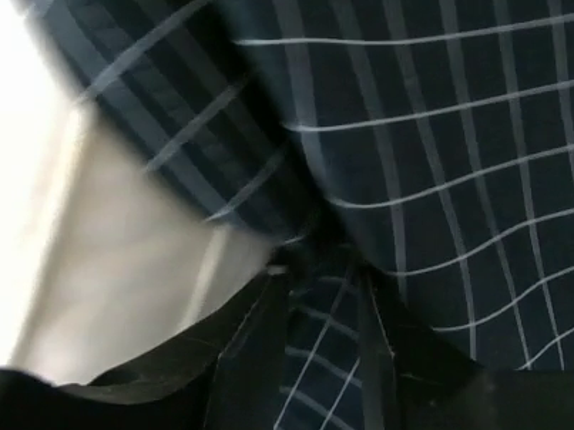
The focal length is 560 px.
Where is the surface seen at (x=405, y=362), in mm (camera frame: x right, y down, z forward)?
(18, 22, 83)

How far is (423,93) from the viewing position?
13.1 centimetres

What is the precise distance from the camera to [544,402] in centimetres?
3.2

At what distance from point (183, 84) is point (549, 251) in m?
0.106

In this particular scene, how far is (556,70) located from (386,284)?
0.237 feet

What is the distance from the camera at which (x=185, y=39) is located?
0.122 m

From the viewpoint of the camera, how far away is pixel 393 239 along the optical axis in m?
0.132

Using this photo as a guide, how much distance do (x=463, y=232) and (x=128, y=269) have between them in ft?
0.278

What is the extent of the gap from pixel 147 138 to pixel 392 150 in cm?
5.5

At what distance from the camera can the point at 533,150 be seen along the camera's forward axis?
0.471 feet

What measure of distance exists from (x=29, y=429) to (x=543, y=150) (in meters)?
0.139

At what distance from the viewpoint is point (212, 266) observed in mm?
146

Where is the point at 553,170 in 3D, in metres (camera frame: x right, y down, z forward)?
(0.072, -0.012, 0.146)

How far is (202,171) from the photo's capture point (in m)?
0.129

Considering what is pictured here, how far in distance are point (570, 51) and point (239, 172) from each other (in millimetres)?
91

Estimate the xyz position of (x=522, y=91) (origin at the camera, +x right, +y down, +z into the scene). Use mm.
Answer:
(61, -32, 140)

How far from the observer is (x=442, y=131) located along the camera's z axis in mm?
134

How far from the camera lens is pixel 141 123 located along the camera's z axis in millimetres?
123
